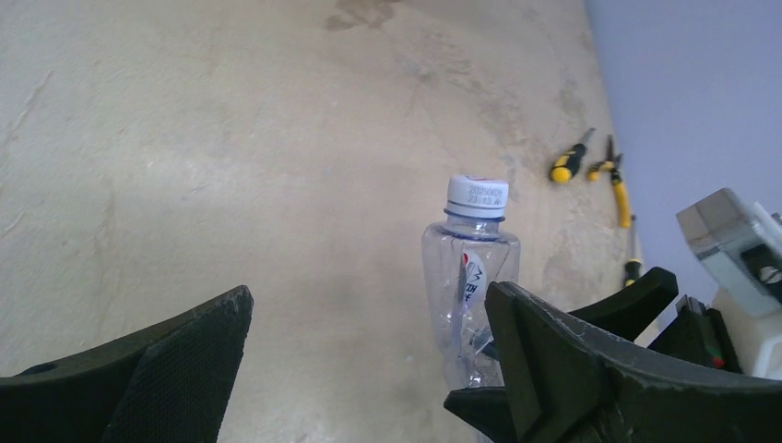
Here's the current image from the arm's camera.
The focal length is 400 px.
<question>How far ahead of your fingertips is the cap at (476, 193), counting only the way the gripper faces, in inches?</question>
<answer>2.7 in</answer>
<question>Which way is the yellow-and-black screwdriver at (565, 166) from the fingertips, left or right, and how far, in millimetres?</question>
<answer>215 mm right</answer>
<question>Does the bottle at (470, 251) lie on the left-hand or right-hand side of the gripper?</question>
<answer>right</answer>
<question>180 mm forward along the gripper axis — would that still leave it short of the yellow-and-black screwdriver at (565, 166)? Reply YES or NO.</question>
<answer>YES</answer>
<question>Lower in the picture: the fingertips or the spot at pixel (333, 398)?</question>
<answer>the spot at pixel (333, 398)</answer>
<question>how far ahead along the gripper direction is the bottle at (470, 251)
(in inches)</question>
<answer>1.8 in</answer>
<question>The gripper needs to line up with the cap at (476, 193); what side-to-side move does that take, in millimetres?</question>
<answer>49 mm right</answer>
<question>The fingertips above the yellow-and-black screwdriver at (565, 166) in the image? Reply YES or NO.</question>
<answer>NO</answer>
